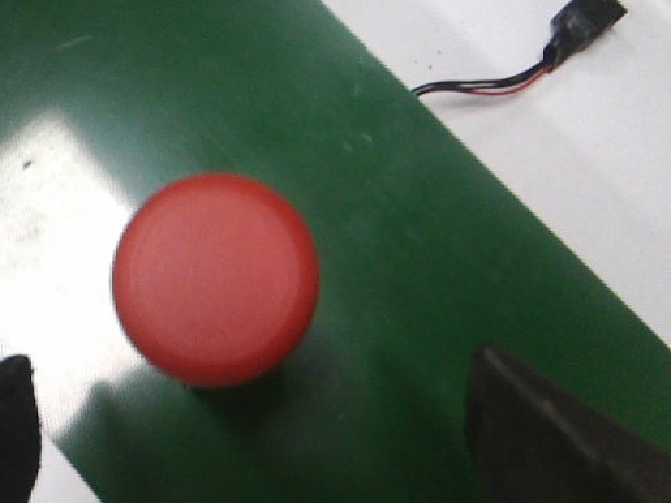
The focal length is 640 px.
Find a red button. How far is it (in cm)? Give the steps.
Position in the image: (215, 271)
Edges: (142, 353), (289, 206)
Apparent size = √((289 - 142)² + (353 - 206)²) = 208 px
True size ≈ 3.1 cm
Distance = focal length × true size / apparent size = 640 × 3.1 / 208 = 9.5 cm
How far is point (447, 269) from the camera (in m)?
0.194
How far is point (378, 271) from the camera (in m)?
0.193
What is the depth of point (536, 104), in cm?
28.3
